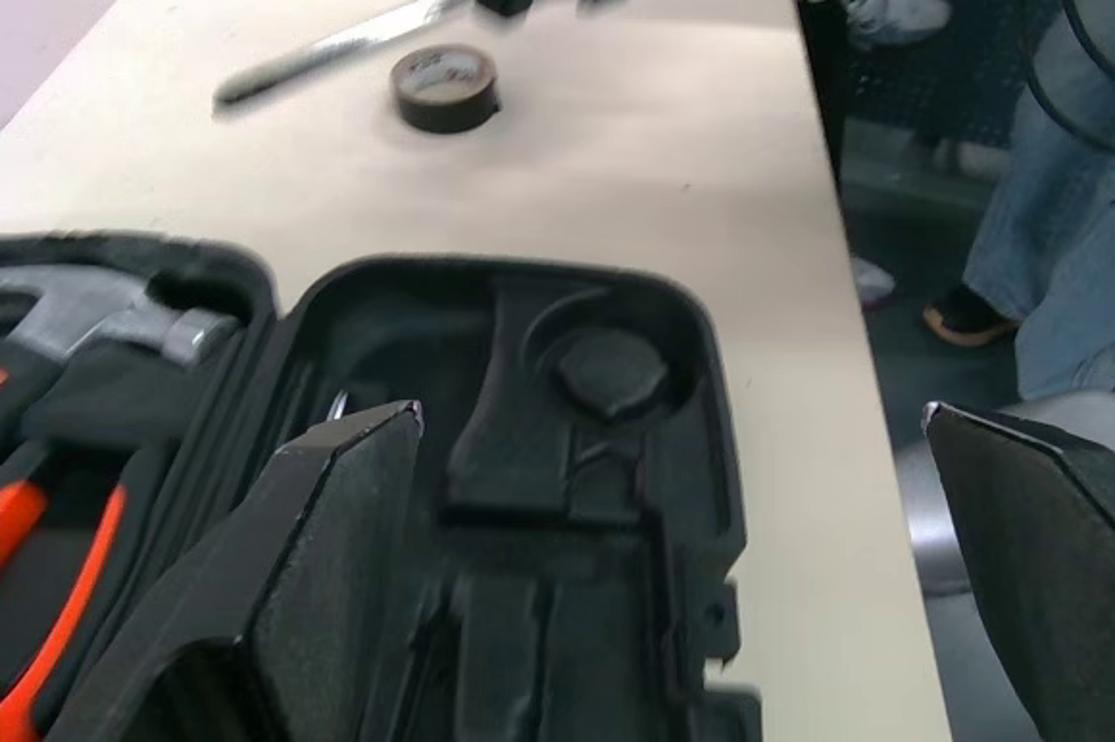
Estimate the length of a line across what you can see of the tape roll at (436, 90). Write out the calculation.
Physical size ≈ 4.8 cm
Edges: (393, 95), (494, 84)
Size in pixels = √((494 - 393)² + (95 - 84)²) = 102 px
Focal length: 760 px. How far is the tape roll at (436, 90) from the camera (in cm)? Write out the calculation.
Distance = focal length · physical size / size in pixels = 760 · 4.8 / 102 = 35.8 cm
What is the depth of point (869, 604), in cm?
22.3
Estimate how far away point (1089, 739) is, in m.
0.07
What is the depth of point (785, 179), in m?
0.35
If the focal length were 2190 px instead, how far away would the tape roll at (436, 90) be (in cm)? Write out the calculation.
Distance = focal length · physical size / size in pixels = 2190 · 4.8 / 102 = 103.1 cm
